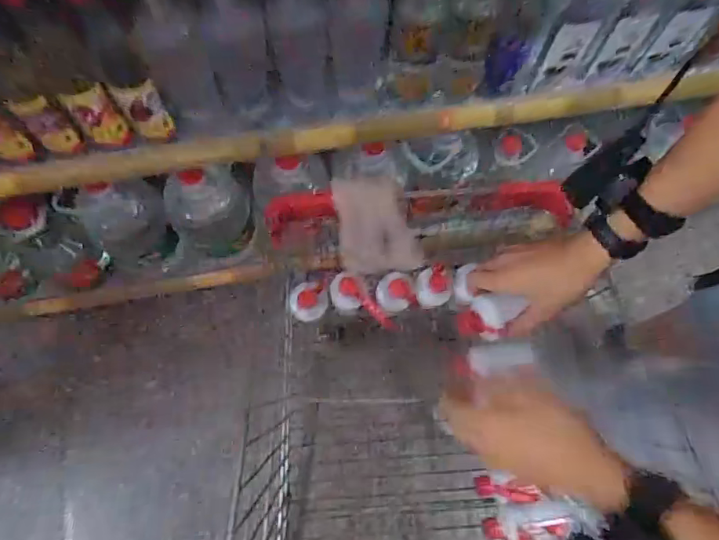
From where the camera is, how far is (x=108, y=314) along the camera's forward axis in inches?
44.73

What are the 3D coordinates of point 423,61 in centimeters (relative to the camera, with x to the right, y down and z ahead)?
(9.2, -29.6, 70.9)

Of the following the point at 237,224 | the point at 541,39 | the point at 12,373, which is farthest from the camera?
the point at 12,373

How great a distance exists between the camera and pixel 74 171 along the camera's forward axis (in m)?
0.731

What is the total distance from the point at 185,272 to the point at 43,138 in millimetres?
429

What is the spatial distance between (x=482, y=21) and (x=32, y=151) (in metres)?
0.630

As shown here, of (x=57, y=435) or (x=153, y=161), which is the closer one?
(x=153, y=161)

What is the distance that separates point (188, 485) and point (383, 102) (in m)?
0.927

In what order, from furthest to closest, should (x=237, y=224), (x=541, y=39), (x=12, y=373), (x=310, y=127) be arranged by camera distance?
(x=12, y=373), (x=237, y=224), (x=310, y=127), (x=541, y=39)

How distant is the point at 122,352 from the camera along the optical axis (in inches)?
44.70

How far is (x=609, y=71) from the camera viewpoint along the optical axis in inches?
29.60

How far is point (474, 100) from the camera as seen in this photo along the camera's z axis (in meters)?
0.773

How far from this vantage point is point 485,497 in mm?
712

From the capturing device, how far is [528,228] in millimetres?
683

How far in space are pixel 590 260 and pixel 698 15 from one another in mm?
484

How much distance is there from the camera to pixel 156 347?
1169 millimetres

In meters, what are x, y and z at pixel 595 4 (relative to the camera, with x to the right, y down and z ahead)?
(0.307, -0.345, 0.648)

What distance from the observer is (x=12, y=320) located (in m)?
1.039

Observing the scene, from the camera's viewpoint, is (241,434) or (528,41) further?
(241,434)

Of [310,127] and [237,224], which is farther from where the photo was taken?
[237,224]

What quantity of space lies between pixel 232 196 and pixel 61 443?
71.7 centimetres

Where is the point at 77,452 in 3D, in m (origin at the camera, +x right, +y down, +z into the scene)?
(-0.631, 0.407, 1.113)

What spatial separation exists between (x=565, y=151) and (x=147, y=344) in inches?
39.59
